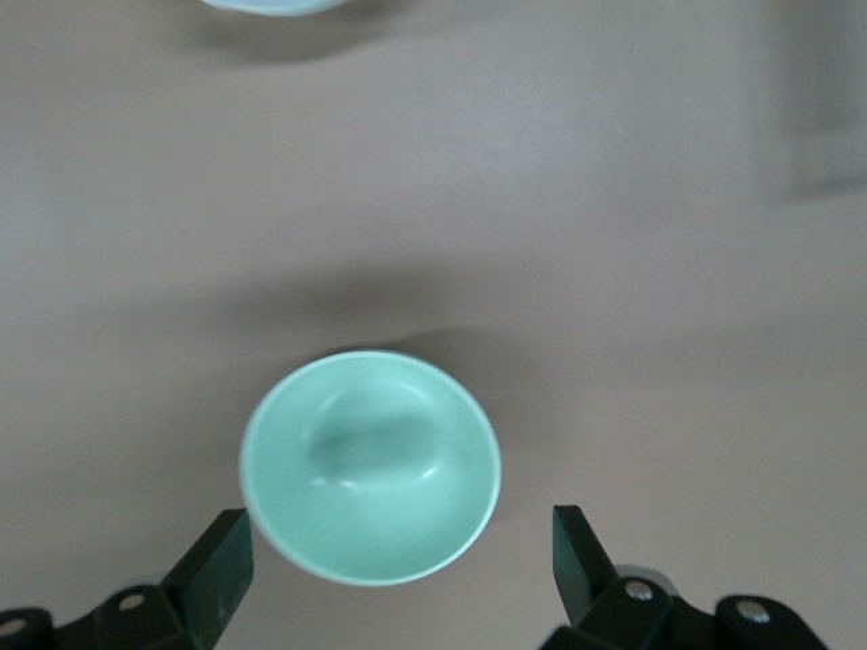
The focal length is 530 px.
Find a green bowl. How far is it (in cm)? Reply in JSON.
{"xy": [371, 470], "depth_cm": 32.4}
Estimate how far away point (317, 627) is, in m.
0.354
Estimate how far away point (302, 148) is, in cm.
28.6
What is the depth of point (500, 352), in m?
0.313
